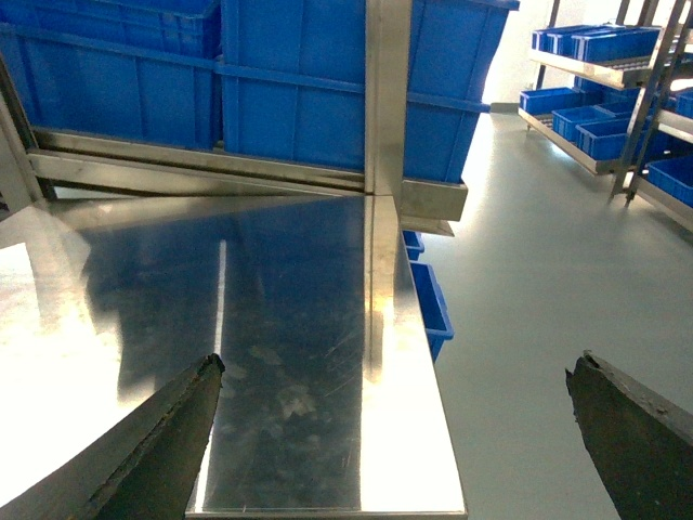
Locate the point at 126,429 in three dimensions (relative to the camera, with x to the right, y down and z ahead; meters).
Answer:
(-0.041, 0.029, 0.076)

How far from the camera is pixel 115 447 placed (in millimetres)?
71

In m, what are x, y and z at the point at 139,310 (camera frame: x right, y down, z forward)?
(-0.236, 0.046, 0.470)

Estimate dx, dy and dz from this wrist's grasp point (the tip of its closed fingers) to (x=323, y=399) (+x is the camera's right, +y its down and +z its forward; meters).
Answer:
(-0.035, 0.087, 0.261)

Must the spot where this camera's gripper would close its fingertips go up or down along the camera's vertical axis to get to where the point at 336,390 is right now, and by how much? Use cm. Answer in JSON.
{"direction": "down", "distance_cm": 8.2}

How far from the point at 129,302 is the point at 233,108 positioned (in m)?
0.43

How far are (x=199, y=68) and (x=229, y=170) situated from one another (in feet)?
0.62

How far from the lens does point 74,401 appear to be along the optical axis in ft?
1.18

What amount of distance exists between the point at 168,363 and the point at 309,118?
0.52m

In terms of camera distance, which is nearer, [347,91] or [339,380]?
[339,380]

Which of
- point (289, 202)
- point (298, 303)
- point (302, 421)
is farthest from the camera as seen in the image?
point (289, 202)

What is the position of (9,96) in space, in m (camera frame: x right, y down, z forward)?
(-0.547, -0.272, 0.680)

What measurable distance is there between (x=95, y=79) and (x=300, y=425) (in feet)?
2.54

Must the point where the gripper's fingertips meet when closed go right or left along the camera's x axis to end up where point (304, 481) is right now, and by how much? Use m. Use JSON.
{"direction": "left", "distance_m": 0.044}

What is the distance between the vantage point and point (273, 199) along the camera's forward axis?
74.6 centimetres

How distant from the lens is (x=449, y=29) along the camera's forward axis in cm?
69.6

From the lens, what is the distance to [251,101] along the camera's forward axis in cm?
75.5

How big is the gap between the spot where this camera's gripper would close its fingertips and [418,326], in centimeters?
35.4

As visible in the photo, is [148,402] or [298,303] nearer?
[148,402]

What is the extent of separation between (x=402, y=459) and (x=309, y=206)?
490 millimetres

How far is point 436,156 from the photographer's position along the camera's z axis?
2.668ft

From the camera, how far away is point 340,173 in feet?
2.59

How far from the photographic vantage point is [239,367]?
0.40 m

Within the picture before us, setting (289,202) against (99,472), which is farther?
(289,202)

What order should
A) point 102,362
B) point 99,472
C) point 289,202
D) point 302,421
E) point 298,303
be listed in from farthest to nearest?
1. point 289,202
2. point 298,303
3. point 102,362
4. point 302,421
5. point 99,472

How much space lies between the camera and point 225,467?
1.008ft

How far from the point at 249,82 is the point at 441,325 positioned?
0.65 metres
